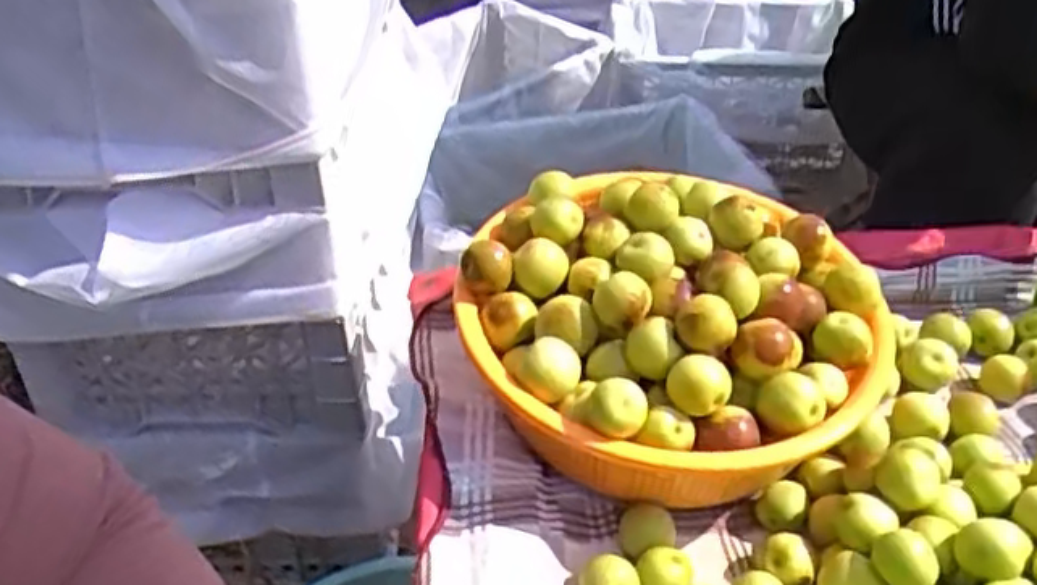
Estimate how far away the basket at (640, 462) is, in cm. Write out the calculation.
Opposite edges: (456, 329), (895, 329)
Actual size: about 28.0 cm
Size in pixels = 895 - 456 = 439 px
Focal length: about 950 px
Depth = focal length * actual size / size in pixels = 950 * 28.0 / 439 = 60.6 cm
